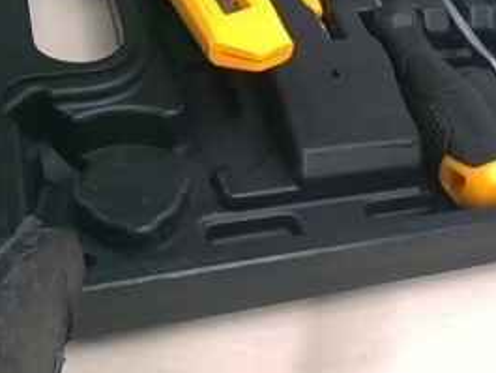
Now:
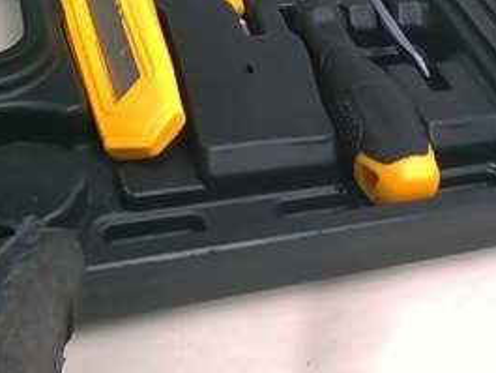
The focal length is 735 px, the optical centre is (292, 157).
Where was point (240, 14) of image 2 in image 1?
[320, 17]
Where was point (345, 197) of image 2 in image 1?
[429, 198]
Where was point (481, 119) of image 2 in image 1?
out of view
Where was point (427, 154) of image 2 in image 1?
out of view
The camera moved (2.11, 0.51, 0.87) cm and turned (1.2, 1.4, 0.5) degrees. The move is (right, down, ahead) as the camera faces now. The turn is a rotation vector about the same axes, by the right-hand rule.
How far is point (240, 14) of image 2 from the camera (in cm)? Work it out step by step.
In image 1: (320, 17)
Lens distortion: small
Without the rotation = (320, 17) rotated by (-1.2, -1.4, -0.5) degrees = (301, 33)
Parallax in x = 301 - 240 = 61 px
Pixels from centre = 301 - 292 = 9 px
Depth = (focal length * move right - pixels from centre * move ahead) / parallax = (735 * 2.11 - 9 * 0.87) / 61 = (1550.85 - 7.83) / 61 = 1543.02 / 61 = 25.3 cm
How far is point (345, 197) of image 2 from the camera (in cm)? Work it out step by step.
In image 1: (429, 198)
Lens distortion: small
Without the rotation = (429, 198) rotated by (-1.2, -1.4, -0.5) degrees = (411, 212)
Parallax in x = 411 - 345 = 66 px
Pixels from centre = 411 - 292 = 119 px
Depth = (focal length * move right - pixels from centre * move ahead) / parallax = (735 * 2.11 - 119 * 0.87) / 66 = (1550.85 - 103.53) / 66 = 1447.32 / 66 = 21.9 cm
